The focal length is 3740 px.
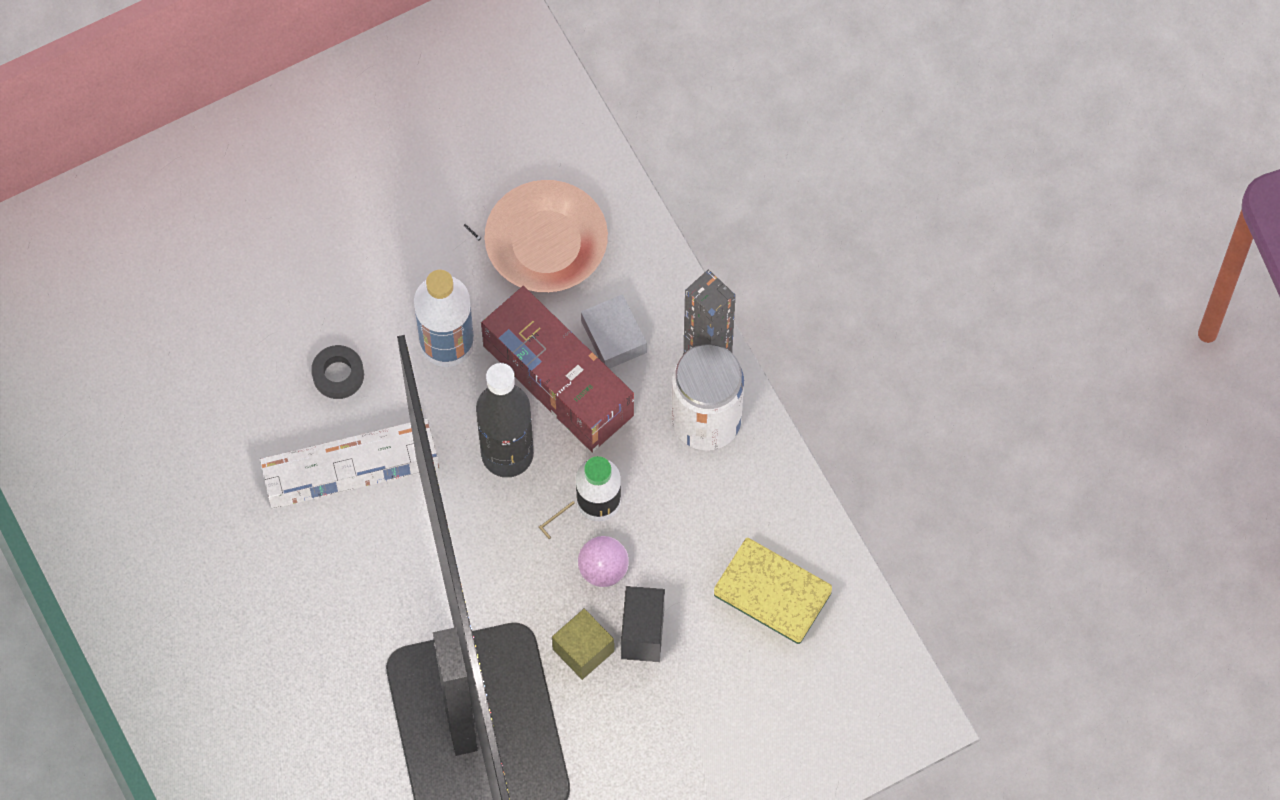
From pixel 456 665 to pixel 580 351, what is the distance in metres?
0.499

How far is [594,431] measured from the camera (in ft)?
13.749

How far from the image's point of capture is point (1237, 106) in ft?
17.878

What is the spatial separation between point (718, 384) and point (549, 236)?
33.5cm

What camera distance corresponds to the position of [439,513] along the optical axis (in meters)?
3.721

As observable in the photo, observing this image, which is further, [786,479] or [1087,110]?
[1087,110]

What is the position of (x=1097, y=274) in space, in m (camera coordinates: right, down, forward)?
(0.654, -0.179, 5.350)

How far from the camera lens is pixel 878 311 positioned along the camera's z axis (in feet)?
17.483

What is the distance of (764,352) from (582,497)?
118.0 centimetres

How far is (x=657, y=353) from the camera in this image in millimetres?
4291

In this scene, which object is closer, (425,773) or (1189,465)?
(425,773)

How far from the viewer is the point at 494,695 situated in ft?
13.546

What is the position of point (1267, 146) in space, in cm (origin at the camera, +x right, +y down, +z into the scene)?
(91.0, -36.8, 542.5)

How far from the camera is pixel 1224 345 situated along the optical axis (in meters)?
5.309

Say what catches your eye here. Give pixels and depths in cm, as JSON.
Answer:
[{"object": "box", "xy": [708, 313], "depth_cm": 410.0}]

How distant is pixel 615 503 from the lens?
164.83 inches

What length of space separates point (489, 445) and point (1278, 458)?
1.523 metres

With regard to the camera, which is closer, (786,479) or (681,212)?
(786,479)
